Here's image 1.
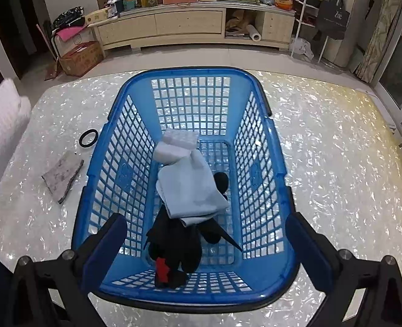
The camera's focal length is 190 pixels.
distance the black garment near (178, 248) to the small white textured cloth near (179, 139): 144 mm
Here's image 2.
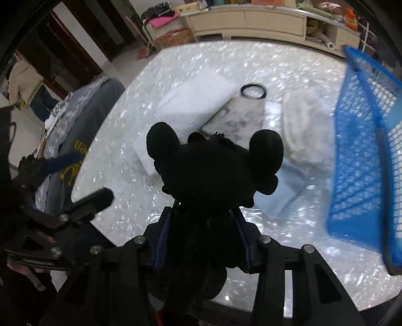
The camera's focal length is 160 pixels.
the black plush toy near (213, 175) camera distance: 84 mm
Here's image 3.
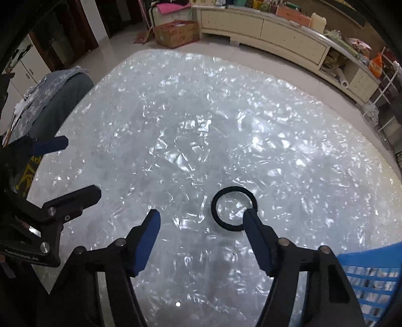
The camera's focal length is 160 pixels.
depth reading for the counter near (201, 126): 187 mm
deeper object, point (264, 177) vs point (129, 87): point (129, 87)
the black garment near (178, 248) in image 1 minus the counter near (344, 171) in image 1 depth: -121 mm
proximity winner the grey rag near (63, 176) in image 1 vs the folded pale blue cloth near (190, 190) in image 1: the folded pale blue cloth
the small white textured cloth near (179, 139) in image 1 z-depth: 257 mm
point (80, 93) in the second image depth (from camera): 577 mm
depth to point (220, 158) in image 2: 85 mm
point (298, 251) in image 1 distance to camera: 84 mm
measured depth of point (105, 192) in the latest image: 161 mm
